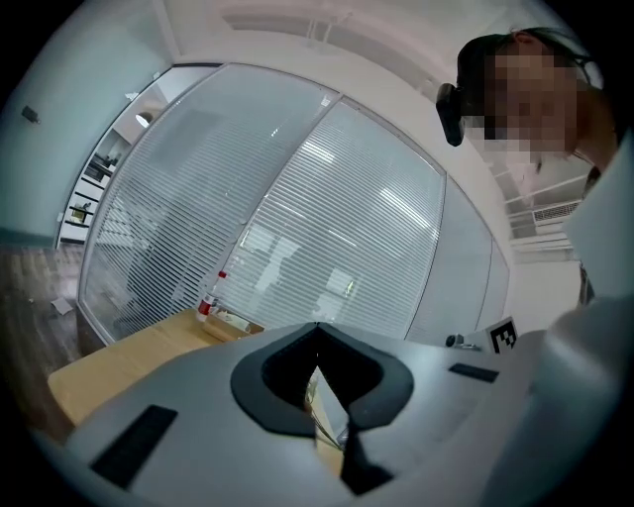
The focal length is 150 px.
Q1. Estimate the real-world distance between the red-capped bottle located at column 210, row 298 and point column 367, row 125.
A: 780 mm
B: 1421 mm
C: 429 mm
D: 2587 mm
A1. B: 1421 mm

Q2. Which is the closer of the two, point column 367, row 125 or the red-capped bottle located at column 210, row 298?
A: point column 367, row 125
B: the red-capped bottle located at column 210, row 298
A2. B: the red-capped bottle located at column 210, row 298

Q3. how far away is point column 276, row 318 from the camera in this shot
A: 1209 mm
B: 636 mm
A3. B: 636 mm

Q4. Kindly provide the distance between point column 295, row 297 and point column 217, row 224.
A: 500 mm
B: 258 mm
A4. A: 500 mm

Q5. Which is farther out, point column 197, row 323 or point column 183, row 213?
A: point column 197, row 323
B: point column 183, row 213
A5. B: point column 183, row 213

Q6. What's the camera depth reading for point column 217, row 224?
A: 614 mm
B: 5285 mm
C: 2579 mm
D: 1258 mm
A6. A: 614 mm

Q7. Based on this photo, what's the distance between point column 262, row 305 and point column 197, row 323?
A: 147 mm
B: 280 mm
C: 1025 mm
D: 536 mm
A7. B: 280 mm

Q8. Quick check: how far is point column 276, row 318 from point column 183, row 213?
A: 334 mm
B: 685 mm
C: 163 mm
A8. B: 685 mm

